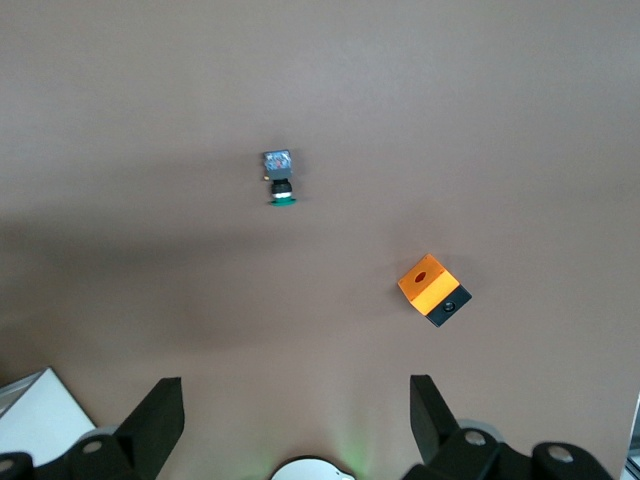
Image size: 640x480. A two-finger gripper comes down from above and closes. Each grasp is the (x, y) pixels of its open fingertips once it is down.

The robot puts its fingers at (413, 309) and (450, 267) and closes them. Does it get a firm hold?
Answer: Yes

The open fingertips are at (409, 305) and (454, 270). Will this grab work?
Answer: Yes

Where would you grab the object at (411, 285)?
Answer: [[412, 309], [454, 270]]

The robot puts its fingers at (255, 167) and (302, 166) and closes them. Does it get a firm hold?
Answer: Yes

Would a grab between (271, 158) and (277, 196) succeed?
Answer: No

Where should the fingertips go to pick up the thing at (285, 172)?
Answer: [[262, 178], [298, 174]]

